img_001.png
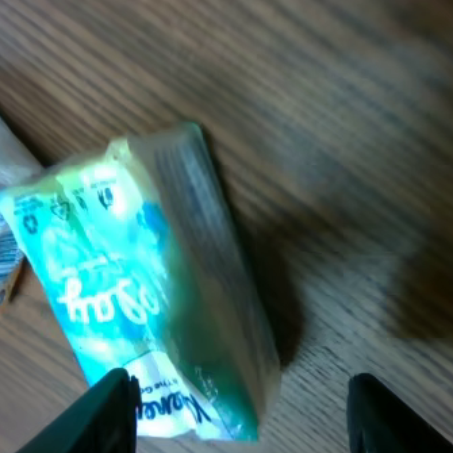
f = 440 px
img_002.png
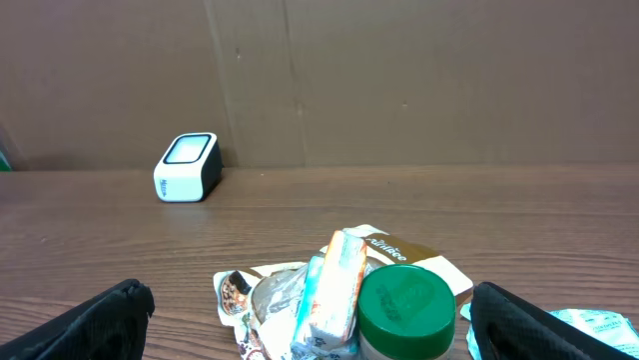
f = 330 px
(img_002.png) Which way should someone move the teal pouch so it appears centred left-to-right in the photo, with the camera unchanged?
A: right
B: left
B
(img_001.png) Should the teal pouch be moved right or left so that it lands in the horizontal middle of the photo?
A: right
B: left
A
